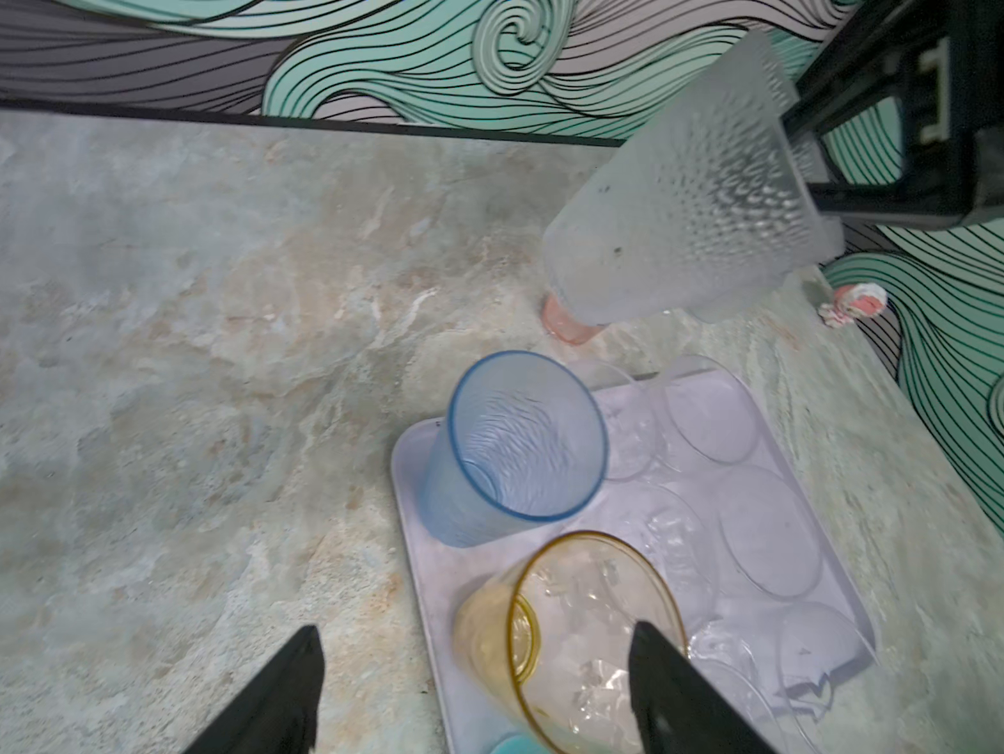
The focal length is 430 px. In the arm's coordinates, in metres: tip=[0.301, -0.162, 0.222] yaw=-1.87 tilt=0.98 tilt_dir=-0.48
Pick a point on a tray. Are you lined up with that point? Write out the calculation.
Tray: pixel (449, 571)
Spot straight below the gripper: (387, 642)
Gap right in the picture ≈ 0.041 m
Gap up in the picture ≈ 0.041 m
Picture right, in the arm's axes = (cos(yaw), sin(yaw)) = (cos(-1.87), sin(-1.87)) = (-0.295, -0.956)
Picture up, in the arm's axes = (-sin(yaw), cos(yaw)) = (0.956, -0.295)
Move = gap right × picture right + gap up × picture up = 0.041 × (-0.295, -0.956) + 0.041 × (0.956, -0.295) = (0.027, -0.051) m
New position = tip + move = (0.301, -0.162) + (0.027, -0.051) = (0.328, -0.213) m
Distance to move = √(0.027² + (-0.051)²) = 0.058 m
Lined up (within 0.02 m)? 0.058 ≥ 0.02, so no
